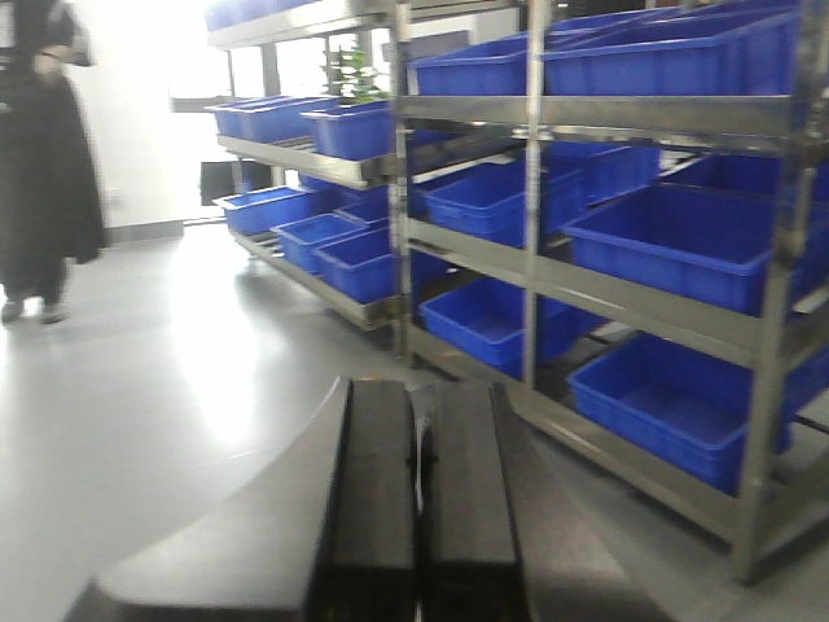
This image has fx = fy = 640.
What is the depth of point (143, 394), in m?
2.145
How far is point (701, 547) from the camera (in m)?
1.433
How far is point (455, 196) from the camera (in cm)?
206.7
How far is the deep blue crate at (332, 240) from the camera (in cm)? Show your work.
True size ~ 37.5 cm
Endpoints: (285, 253), (362, 232)
Size in pixels = sqrt((362 - 285)**2 + (253 - 232)**2) = 80 px
Distance from the camera = focal length * true size / size in pixels = 640 * 37.5 / 80 = 300.0 cm
